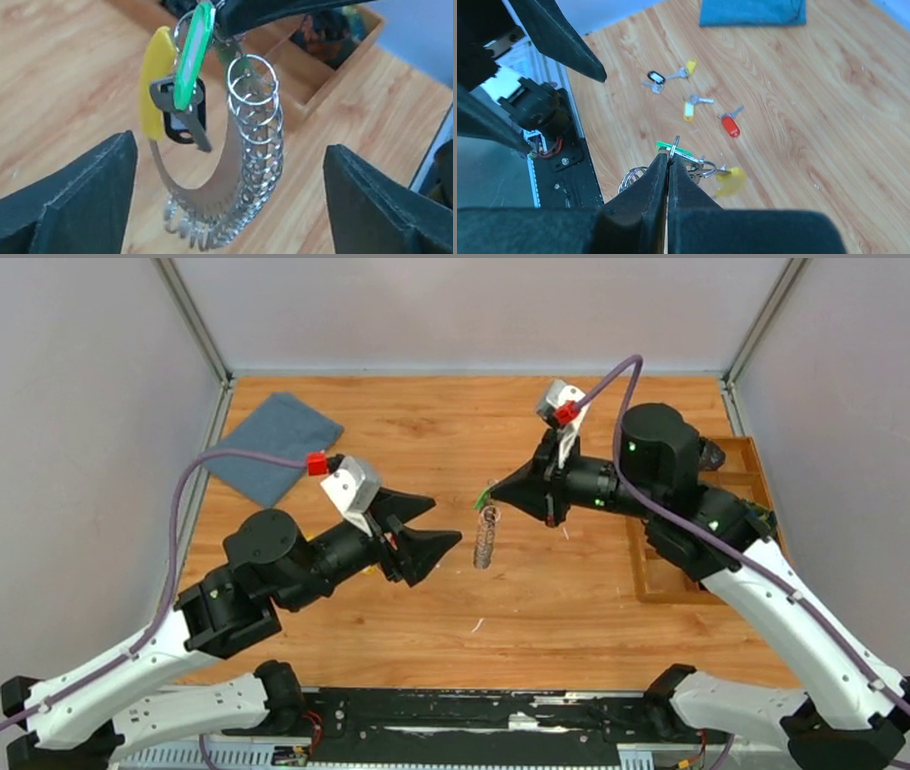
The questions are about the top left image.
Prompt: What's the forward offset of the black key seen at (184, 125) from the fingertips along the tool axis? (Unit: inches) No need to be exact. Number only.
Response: 2

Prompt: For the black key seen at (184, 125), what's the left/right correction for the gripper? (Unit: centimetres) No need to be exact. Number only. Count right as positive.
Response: -2

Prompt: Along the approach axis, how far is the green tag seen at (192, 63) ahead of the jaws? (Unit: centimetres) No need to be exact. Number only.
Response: 6

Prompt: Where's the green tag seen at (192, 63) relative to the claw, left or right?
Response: left

